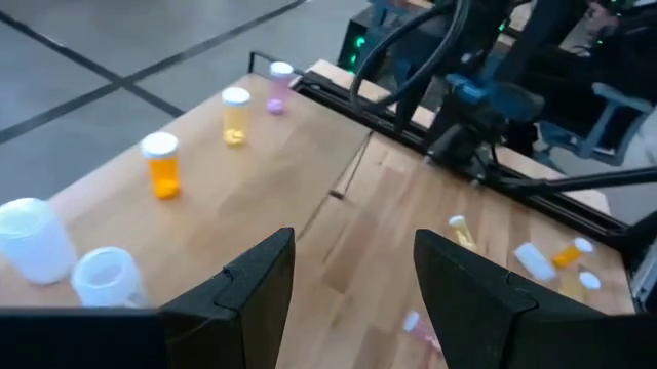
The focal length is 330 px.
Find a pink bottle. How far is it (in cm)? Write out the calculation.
Location: (281, 71)
Endpoints: (278, 113), (282, 63)
Span in pixels = √((282 - 278)² + (113 - 63)²) = 50 px
Real span ≈ 6.4 cm
Distance from the camera = focal length · real span / span in pixels = 330 · 6.4 / 50 = 42.2 cm
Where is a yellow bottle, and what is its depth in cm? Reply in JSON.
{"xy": [158, 144], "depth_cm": 27.0}
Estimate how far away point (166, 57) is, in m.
2.214
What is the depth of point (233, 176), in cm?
34.7
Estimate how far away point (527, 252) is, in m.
0.553
